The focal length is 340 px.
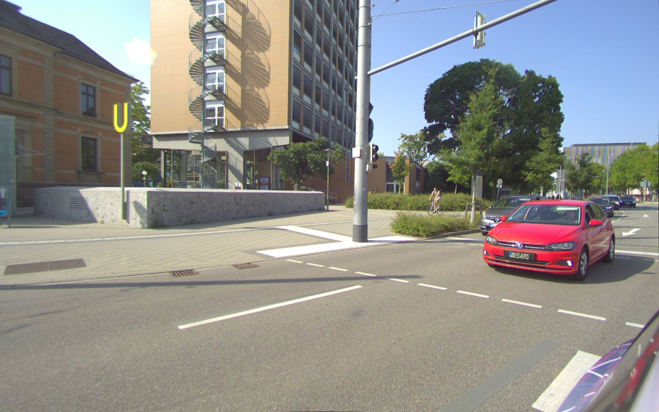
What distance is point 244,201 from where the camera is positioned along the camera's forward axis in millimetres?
17039

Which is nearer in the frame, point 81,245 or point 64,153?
point 81,245

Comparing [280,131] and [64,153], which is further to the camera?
[280,131]

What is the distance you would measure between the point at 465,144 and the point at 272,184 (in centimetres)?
2556

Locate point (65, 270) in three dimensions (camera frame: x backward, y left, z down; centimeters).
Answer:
(-676, 516, 130)

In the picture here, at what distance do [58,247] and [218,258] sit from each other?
4237 mm

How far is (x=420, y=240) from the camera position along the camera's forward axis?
1172cm

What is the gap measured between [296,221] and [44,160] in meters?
20.2

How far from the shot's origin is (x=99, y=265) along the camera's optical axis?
7.17 metres

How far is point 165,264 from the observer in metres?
7.47

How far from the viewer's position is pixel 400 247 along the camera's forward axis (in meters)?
10.3

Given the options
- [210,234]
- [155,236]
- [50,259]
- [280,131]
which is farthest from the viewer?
[280,131]

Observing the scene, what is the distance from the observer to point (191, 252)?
28.5ft

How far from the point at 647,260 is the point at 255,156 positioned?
132ft

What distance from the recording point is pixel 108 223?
13.1 m

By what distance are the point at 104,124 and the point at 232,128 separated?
11.8 metres

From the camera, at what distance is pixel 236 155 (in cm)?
3705

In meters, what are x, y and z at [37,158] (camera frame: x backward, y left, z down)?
(-23.24, 19.62, -2.88)

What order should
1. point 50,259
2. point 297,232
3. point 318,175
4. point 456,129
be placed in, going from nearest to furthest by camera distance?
point 50,259 → point 297,232 → point 456,129 → point 318,175

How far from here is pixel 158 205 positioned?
12.7m

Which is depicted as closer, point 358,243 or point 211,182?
point 358,243

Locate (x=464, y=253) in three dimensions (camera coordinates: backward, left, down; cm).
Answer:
(-896, -367, 131)

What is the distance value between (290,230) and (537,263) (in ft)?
27.3
